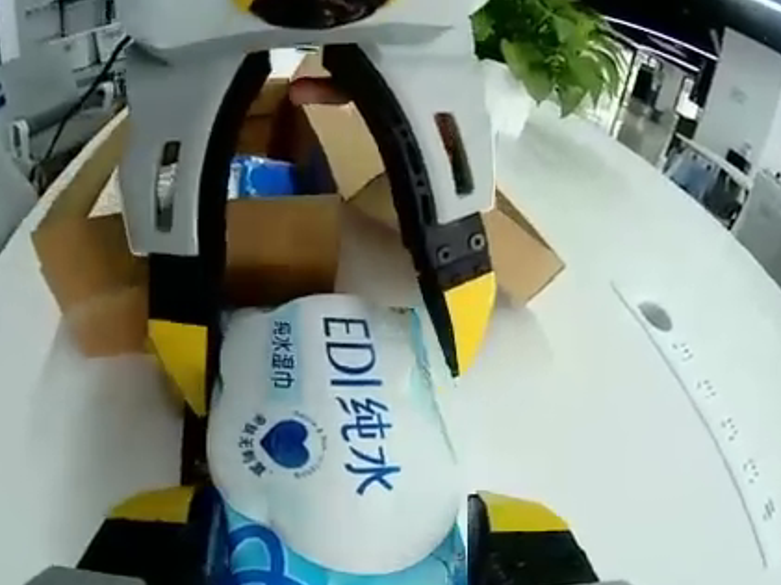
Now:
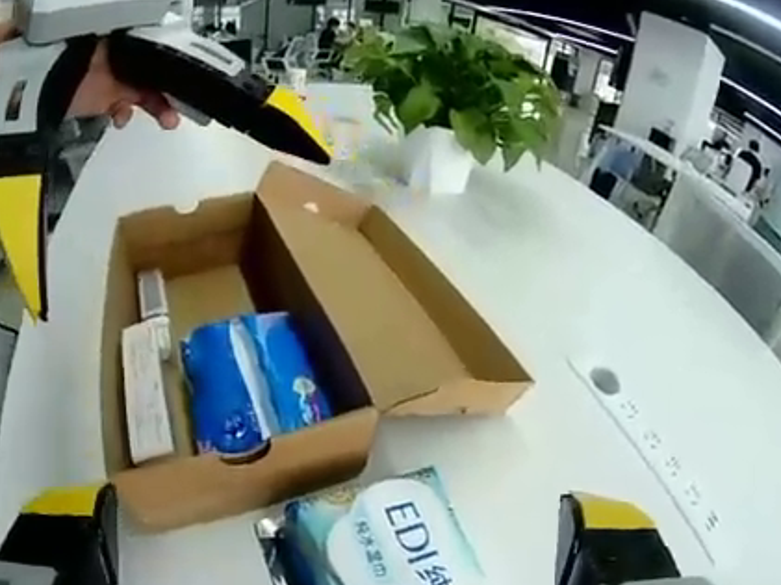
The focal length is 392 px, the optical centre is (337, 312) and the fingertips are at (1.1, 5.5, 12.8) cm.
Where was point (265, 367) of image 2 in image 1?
[246, 186]
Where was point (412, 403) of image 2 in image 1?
[376, 189]
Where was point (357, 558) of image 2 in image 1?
[256, 358]
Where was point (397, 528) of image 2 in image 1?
[332, 340]
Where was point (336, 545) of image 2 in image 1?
[235, 338]
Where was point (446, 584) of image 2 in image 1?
[380, 428]
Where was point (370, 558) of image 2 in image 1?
[275, 362]
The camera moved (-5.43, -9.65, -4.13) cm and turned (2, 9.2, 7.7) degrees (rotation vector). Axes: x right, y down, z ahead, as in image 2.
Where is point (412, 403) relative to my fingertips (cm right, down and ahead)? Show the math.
Match in image 1: (376, 189)
Lens distortion: small
Without the rotation = (376, 189) rotated by (-2, -9.2, -7.7) degrees = (297, 204)
Parallax in y = 204 − 403 = -199 px
Pixels from centre = 204 − 312 = -108 px
Depth = (focal length × move down − pixels from centre × move ahead) / parallax = (392 × (-9.65) − (-108) × (-4.13)) / (-199) = (-3782.8 − 446.04) / (-199) = -4228.84 / (-199) = 21.3 cm
Right of the camera ≈ 4.2 cm
Down from the camera ≈ 5.1 cm
From the fingertips = (right, down, depth) − fingertips = (4.2, 5.1, 21.3) − (1.1, 5.5, 12.8) = (3.1, -0.4, 8.5) cm
Between the fingers? no
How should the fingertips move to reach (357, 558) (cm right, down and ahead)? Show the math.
Match in image 1: (256, 358)
Lens distortion: too large to triangulate
Depth by eye ≈ 16.6 cm
Right of the camera ≈ 1.0 cm
Down from the camera ≈ 12.1 cm
From the fingertips = (right, down, depth) − fingertips = (1.0, 12.1, 16.6) − (1.1, 5.5, 12.8) = (-0.1, 6.6, 3.8) cm
Between the fingers? no
